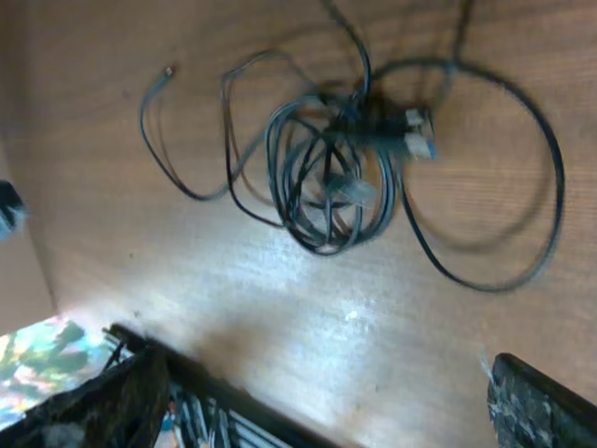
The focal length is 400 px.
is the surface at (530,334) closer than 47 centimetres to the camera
yes
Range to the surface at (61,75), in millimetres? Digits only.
567
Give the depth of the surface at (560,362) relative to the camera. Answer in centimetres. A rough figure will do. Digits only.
20
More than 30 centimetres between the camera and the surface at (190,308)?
yes
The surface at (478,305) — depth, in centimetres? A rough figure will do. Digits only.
23
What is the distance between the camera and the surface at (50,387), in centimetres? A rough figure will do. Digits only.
252
